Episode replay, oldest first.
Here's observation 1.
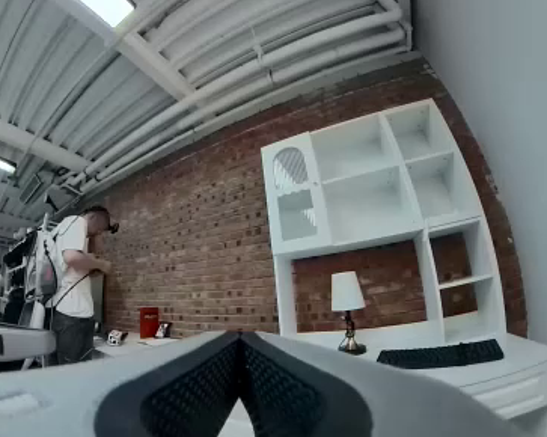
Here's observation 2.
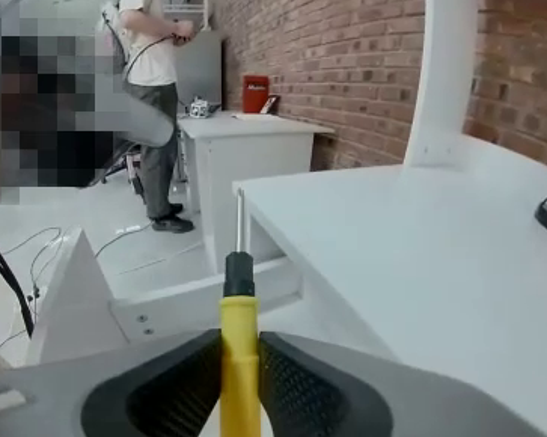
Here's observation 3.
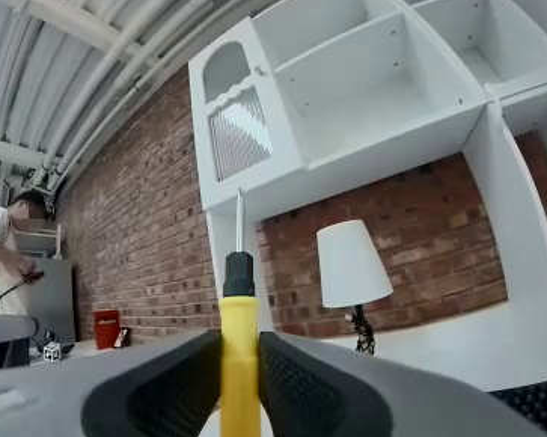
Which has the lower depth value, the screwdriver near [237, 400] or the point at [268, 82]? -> screwdriver near [237, 400]
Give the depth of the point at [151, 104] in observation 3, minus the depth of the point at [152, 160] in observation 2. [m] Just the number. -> 0.24
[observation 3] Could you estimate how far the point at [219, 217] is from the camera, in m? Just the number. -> 0.64
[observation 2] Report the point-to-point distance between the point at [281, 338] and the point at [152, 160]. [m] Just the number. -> 1.41
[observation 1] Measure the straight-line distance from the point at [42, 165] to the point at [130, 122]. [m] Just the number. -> 1.83
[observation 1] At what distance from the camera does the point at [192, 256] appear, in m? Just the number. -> 1.74
